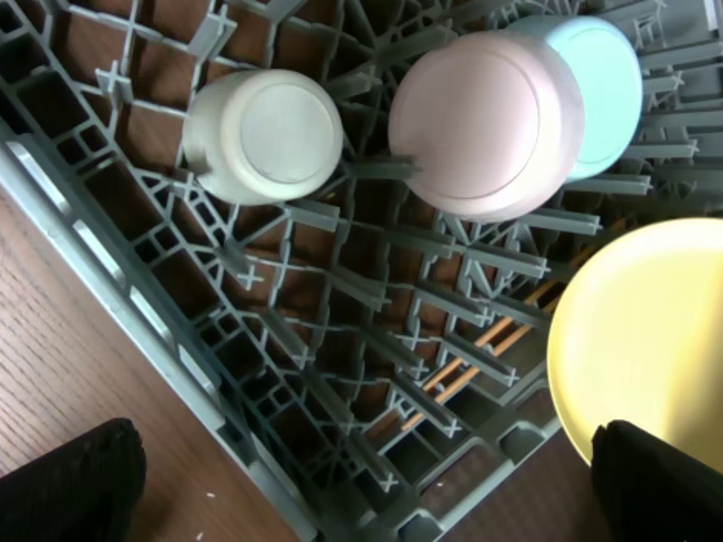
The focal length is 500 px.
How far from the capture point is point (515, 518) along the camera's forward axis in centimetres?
49.8

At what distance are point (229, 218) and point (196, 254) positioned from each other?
3.1 centimetres

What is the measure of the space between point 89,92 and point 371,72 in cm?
15.9

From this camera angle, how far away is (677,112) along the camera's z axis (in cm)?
45.2

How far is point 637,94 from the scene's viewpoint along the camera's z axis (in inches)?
12.99

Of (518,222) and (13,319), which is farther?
(518,222)

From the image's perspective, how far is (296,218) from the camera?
12.33 inches

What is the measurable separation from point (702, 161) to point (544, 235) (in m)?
0.194

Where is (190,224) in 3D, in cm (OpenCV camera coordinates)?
(-10.7, -2.9, 31.3)

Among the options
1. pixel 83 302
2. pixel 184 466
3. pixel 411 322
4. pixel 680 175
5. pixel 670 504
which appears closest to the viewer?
pixel 670 504

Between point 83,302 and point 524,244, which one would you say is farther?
point 524,244

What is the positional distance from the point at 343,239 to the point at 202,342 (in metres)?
0.119

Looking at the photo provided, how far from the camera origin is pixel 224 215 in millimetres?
319

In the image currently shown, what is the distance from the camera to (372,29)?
1.104 ft

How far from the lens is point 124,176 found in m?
0.294

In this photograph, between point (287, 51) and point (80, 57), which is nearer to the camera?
point (80, 57)

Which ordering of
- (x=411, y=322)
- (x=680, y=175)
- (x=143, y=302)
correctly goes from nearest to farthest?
(x=143, y=302)
(x=411, y=322)
(x=680, y=175)

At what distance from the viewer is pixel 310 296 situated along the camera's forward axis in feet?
1.186

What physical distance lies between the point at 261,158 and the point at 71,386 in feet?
0.668

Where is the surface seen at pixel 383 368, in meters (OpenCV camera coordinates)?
(0.018, 0.077, 0.394)

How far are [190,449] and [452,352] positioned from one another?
20.8cm

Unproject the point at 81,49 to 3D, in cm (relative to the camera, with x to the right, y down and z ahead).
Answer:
(-15.7, -12.4, 27.8)

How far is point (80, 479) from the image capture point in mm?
77
